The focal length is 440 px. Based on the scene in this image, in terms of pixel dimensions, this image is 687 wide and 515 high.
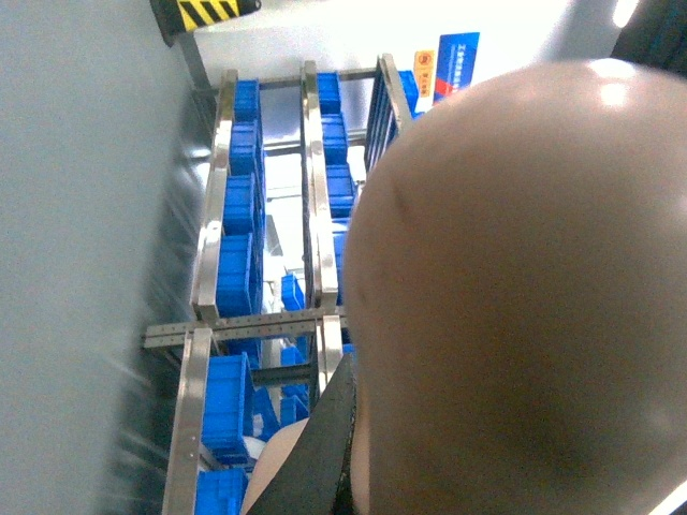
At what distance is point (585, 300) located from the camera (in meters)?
0.051

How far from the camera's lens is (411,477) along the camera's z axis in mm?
64

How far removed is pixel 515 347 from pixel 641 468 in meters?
0.024

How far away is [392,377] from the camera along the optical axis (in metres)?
0.062

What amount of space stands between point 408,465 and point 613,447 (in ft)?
0.090

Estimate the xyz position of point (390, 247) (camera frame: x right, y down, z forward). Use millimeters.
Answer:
(5, -3, 61)

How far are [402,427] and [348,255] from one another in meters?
0.028

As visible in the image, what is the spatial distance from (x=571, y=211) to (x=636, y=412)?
0.026 meters

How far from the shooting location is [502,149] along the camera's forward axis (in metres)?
0.054

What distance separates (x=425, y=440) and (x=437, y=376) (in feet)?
0.034

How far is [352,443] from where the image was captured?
3.02 inches

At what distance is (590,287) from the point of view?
0.051 m

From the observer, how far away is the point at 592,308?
0.051 meters

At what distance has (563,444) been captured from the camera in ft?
0.181

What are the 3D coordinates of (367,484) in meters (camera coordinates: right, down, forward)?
(0.002, 0.036, 0.071)

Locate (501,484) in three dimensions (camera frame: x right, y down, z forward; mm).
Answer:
(20, 30, 59)

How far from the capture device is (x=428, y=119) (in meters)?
0.065

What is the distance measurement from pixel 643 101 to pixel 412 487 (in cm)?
6.2
